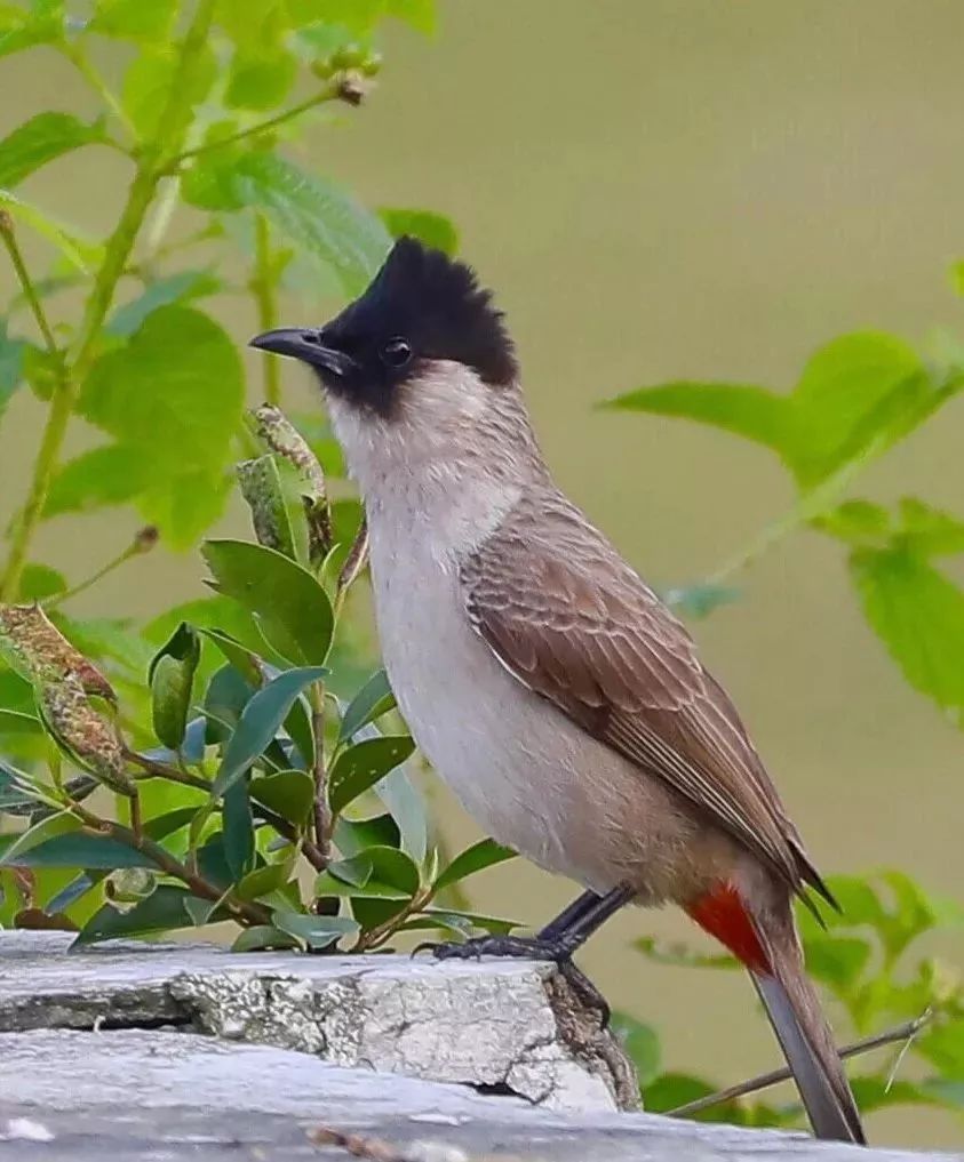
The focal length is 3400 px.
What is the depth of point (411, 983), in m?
0.530
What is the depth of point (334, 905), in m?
0.575
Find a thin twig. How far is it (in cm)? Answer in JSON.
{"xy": [785, 1073], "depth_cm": 60.6}
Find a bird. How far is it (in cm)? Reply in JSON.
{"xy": [551, 656], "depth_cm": 66.2}
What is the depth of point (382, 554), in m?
0.678
